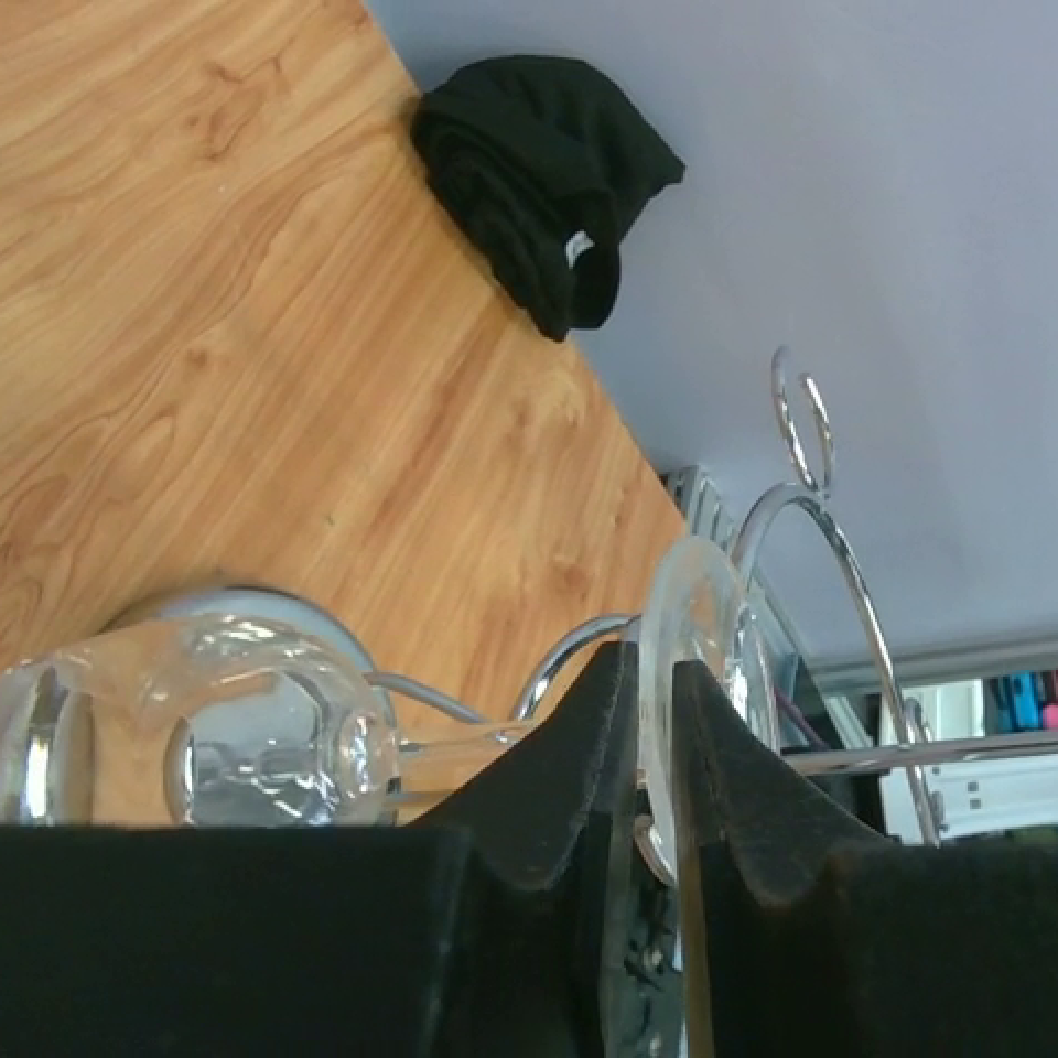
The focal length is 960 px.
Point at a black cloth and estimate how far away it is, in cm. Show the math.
Position in the image: (549, 159)
Edges: (461, 68), (619, 255)
Span in the image = sqrt((619 - 461)**2 + (255 - 68)**2) = 245 px
Physical span ~ 14.1 cm
Depth = focal length * physical span / span in the image = 960 * 14.1 / 245 = 55.2 cm
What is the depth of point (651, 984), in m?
0.57
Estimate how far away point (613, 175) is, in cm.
59.7
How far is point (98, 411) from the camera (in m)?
0.34
